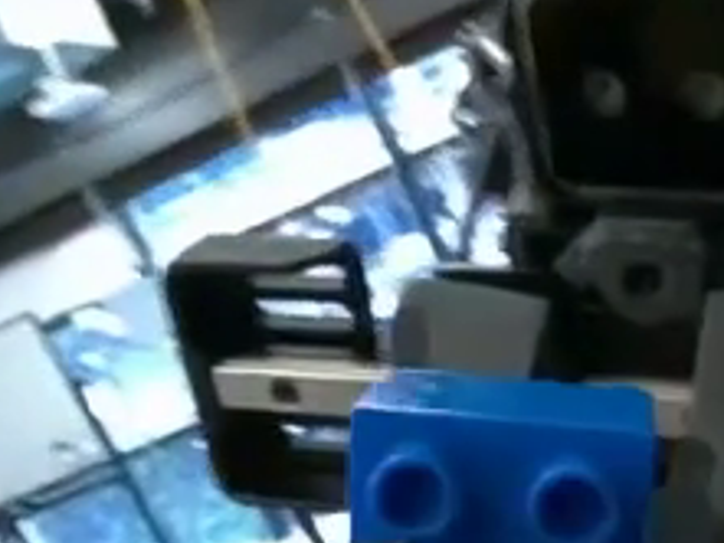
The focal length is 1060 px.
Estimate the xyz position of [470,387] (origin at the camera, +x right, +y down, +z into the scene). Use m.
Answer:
(0.012, 0.013, 0.119)

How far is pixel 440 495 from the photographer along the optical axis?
110 mm

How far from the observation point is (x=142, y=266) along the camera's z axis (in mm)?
5025

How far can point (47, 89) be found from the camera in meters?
5.068

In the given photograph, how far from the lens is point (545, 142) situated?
0.198 meters

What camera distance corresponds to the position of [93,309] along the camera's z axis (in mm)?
5115

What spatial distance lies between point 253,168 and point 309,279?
471.0 cm

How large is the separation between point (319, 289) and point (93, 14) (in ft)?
16.355

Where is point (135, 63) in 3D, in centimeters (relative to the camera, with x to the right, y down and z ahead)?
(-90.6, -86.0, 499.0)

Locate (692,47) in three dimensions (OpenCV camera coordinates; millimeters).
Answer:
(56, -38, 177)

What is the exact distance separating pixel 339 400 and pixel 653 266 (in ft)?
0.219

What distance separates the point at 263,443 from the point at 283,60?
467.0 centimetres

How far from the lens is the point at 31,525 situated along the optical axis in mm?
4997

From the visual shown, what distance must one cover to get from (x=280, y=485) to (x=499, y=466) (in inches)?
5.09

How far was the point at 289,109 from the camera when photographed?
4.816 meters

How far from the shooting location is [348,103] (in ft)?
15.527

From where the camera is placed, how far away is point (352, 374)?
21.3cm

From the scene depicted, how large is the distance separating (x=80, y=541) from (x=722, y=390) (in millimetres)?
5114
